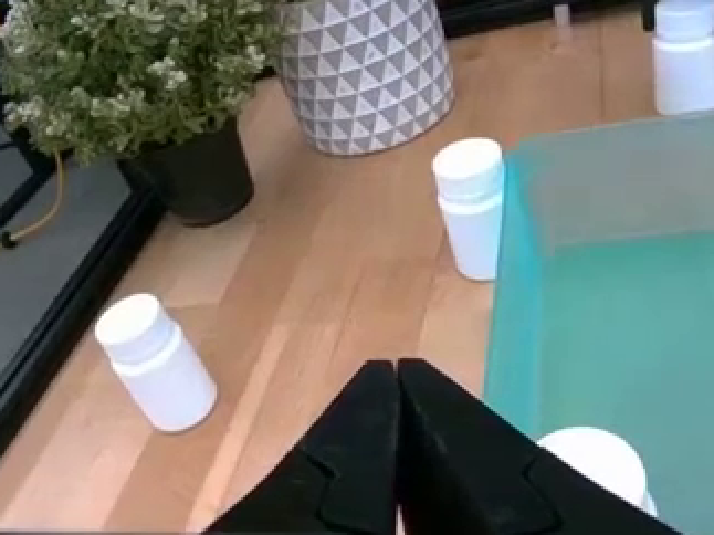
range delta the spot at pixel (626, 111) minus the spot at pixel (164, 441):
113mm
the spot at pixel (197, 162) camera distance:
508mm
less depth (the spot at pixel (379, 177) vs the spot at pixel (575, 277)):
The spot at pixel (575, 277)
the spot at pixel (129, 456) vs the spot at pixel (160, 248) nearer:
The spot at pixel (129, 456)
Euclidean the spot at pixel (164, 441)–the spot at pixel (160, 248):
200mm
